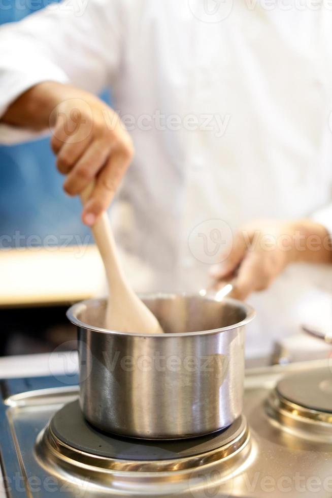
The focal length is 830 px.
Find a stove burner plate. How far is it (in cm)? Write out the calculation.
Pixel: (132, 447)
Endpoints: (51, 430), (234, 439)
Span in pixels = √((234 − 51)² + (439 − 430)²) = 183 px
True span ≈ 16.5 cm
Distance = focal length × true span ÷ span in pixels = 830 × 16.5 ÷ 183 = 74.8 cm
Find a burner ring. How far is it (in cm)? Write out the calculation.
Pixel: (130, 448)
Endpoints: (37, 446), (249, 451)
Span in pixels = √((249 − 37)² + (451 − 446)²) = 212 px
True span ≈ 18.8 cm
Distance = focal length × true span ÷ span in pixels = 830 × 18.8 ÷ 212 = 73.6 cm
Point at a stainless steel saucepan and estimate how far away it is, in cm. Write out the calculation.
Pixel: (163, 367)
Endpoints: (79, 381), (242, 355)
Span in pixels = √((242 − 79)² + (381 − 355)²) = 165 px
True span ≈ 14.6 cm
Distance = focal length × true span ÷ span in pixels = 830 × 14.6 ÷ 165 = 73.4 cm
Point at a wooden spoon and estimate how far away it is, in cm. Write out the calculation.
Pixel: (119, 285)
Endpoints: (85, 189), (137, 333)
Span in pixels = √((137 − 85)² + (333 − 189)²) = 153 px
True span ≈ 15.7 cm
Distance = focal length × true span ÷ span in pixels = 830 × 15.7 ÷ 153 = 85.2 cm
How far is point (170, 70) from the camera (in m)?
1.25
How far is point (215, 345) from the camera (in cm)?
73.1
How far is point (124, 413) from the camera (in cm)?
73.6
